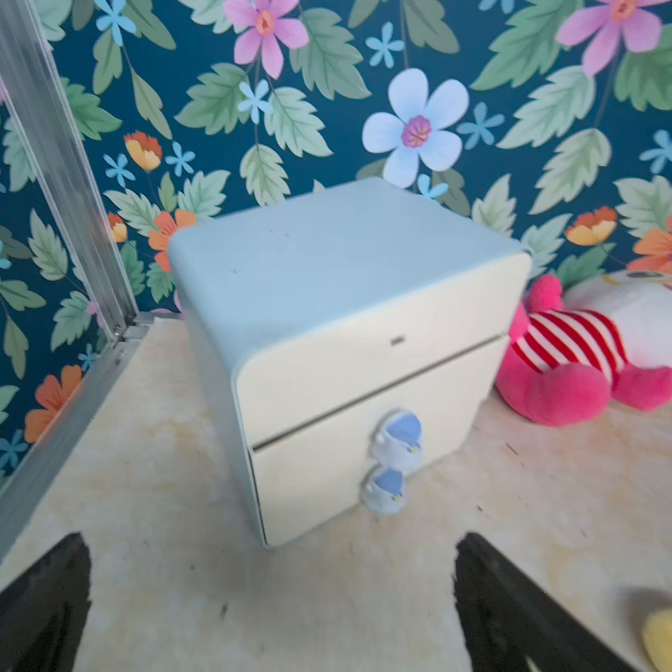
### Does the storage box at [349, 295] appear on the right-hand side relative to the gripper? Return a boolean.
True

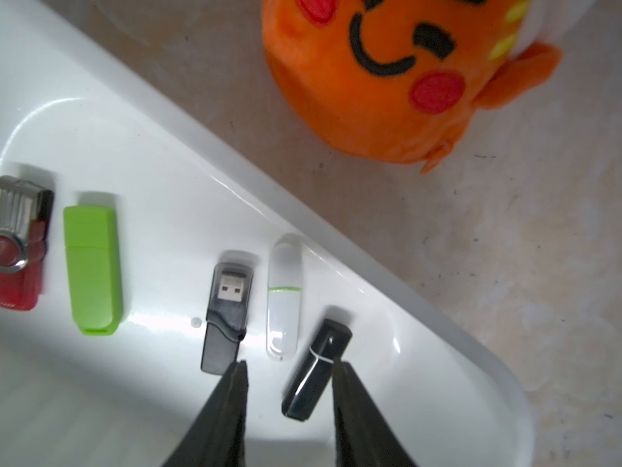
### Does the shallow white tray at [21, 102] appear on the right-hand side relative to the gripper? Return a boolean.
False

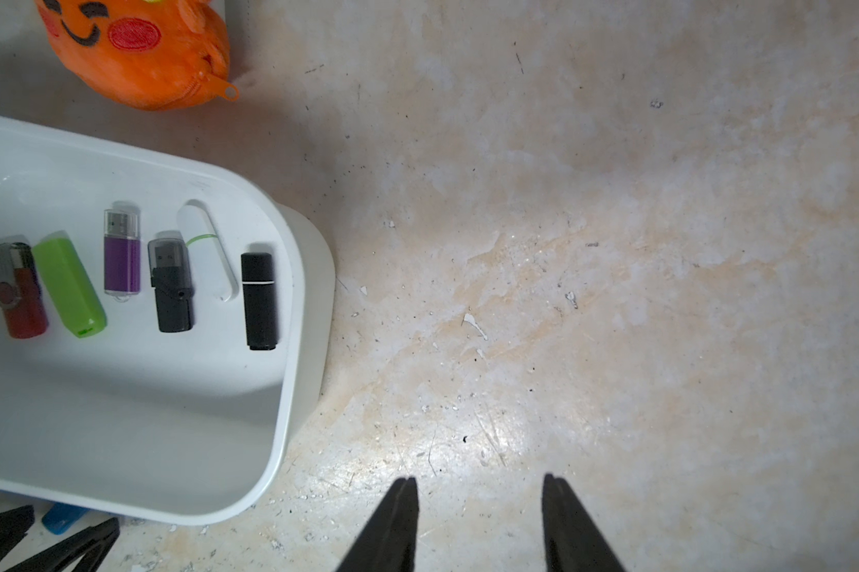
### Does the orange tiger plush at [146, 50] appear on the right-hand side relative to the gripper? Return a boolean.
False

